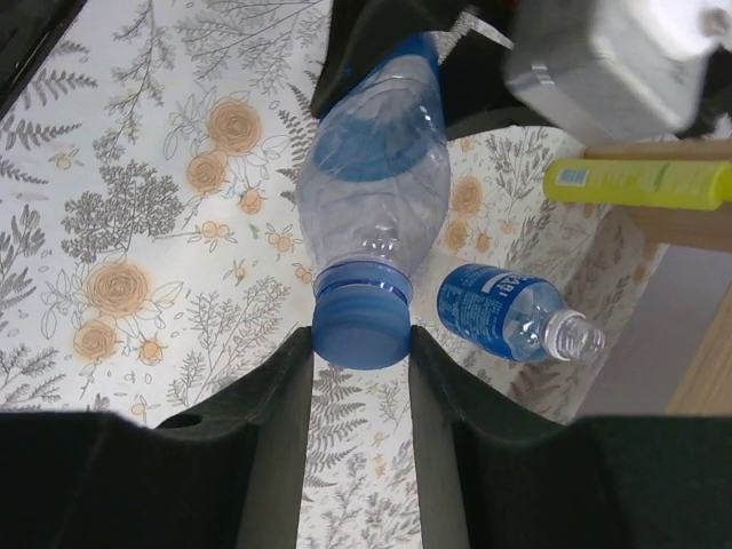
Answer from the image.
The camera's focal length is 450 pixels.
[request] how much do we shift the wrist sideways to center the fingers on the label near <476, 296>
Give it in mm. No need to be exact. Leave out the unit. Use signs: + is right.
[reply] +76
[request] From the fingertips, how far forward (along the gripper axis) is the label near <476, 296>? Give it in mm. No need to be exact. Leave out the unit.
[reply] 109
[request] Figure out the distance from the fingertips to the blue cap near <361, 326>. Give it in mm. No need to be exact. Leave out the unit.
[reply] 17
